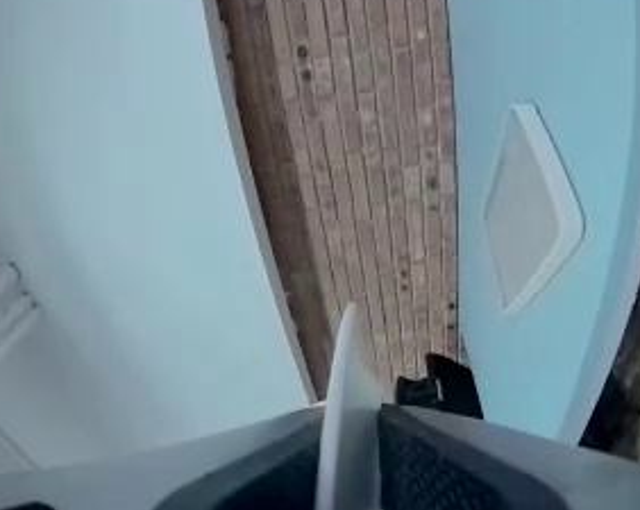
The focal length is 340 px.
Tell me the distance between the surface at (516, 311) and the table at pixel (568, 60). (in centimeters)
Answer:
46.9 centimeters.
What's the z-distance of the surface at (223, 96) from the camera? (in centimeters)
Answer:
98.7 centimeters.
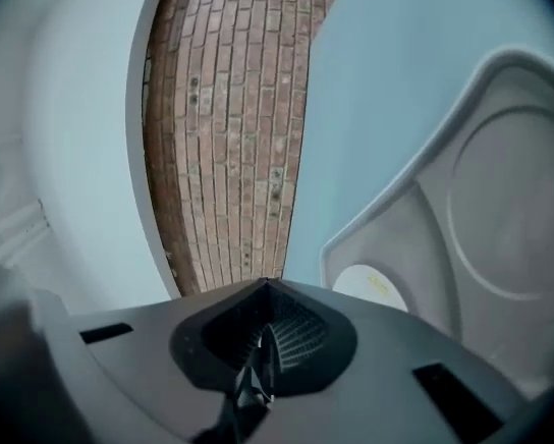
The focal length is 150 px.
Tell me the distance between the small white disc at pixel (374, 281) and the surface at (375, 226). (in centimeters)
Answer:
6.1 centimeters.
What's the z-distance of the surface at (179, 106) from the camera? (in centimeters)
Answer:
47.2 centimeters.
